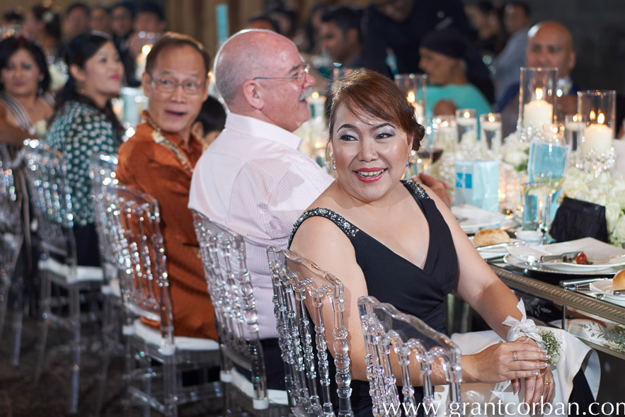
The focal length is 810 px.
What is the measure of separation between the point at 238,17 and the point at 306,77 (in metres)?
11.2

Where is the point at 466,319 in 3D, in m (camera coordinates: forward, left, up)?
(3.25, -0.62, -0.45)

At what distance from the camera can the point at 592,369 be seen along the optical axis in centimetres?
203

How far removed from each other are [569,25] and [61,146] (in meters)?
6.45

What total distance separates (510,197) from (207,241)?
1246mm

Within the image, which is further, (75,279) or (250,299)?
(75,279)

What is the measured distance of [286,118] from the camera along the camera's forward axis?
2.59 meters

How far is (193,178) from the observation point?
8.42 feet

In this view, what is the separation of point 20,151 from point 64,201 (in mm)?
686

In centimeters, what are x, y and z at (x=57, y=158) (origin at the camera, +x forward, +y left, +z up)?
(337, 106, 21)

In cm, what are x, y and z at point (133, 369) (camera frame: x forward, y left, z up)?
(307, 68, -61)

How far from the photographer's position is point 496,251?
2426 millimetres

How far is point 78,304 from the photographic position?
3.51 meters

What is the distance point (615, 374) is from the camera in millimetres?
2998

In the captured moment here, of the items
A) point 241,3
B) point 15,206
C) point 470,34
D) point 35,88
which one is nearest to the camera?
point 15,206

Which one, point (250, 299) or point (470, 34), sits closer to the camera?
point (250, 299)

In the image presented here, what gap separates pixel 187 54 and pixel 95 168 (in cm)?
57

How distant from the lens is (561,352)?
6.12ft

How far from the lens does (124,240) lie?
2.78 metres

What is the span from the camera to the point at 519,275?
220 centimetres

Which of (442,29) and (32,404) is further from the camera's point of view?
(442,29)

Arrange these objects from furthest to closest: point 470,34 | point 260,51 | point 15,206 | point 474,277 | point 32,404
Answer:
point 470,34
point 15,206
point 32,404
point 260,51
point 474,277

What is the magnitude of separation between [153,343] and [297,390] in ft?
3.20
